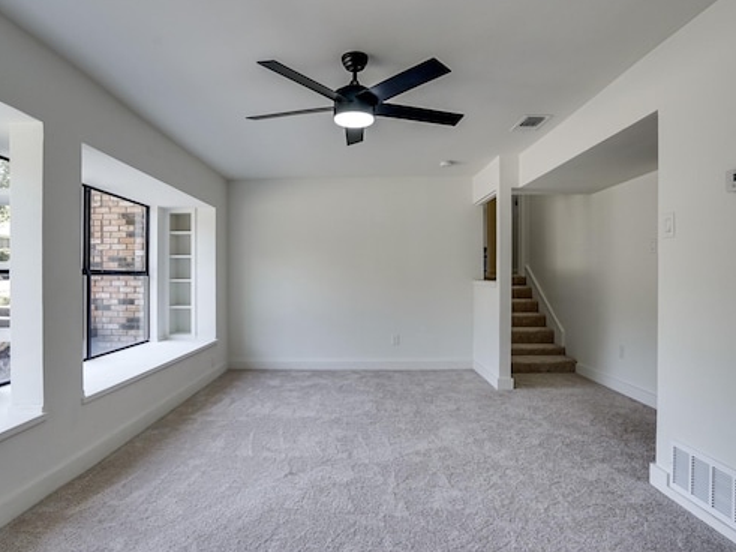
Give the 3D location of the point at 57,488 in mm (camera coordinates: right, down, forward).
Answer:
(-1723, 1178, 2182)

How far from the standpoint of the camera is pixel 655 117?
245cm

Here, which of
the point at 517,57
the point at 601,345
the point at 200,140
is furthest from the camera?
the point at 601,345

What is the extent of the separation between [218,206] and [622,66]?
408 centimetres

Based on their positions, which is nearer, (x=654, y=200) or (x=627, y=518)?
(x=627, y=518)

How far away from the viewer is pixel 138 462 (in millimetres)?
2524

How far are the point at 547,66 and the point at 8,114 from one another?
116 inches

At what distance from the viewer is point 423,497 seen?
2185 mm

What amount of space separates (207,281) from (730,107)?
4616 millimetres

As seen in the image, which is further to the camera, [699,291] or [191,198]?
[191,198]

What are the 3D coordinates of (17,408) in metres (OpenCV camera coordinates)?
(-1.86, 0.71, 2.09)

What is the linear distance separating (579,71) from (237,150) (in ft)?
9.63

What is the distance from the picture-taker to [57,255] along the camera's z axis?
2.27 metres

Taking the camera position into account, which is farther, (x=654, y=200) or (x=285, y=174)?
(x=285, y=174)

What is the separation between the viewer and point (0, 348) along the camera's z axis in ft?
8.81

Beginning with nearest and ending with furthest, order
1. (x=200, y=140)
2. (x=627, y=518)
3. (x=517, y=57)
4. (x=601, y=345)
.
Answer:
1. (x=627, y=518)
2. (x=517, y=57)
3. (x=200, y=140)
4. (x=601, y=345)

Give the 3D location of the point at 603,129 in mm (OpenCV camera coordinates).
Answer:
(1597, -991, 2861)

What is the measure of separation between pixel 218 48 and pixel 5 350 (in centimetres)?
247

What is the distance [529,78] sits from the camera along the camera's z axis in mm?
2641

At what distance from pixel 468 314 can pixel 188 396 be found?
3396 mm

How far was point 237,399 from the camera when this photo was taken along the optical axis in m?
3.91

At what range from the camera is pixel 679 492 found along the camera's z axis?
2.16 metres

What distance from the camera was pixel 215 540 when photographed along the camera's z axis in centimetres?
177
